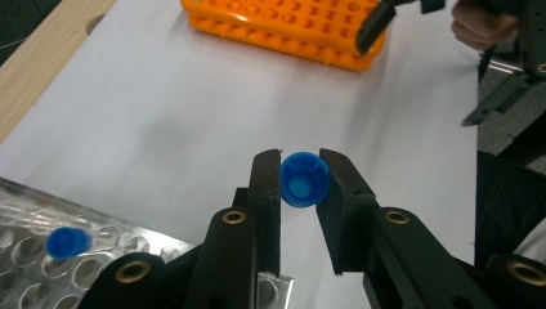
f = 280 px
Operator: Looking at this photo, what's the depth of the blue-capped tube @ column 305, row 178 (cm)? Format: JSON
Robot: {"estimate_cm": 9.8}
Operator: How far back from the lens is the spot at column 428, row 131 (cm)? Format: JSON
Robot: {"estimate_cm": 32.5}
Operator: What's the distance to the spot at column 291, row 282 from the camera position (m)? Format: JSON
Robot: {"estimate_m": 0.191}
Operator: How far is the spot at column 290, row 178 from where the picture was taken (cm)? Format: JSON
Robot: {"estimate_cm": 9.9}
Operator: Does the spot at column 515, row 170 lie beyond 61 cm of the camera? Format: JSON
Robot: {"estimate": false}
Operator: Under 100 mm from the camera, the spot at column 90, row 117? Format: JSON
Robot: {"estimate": false}
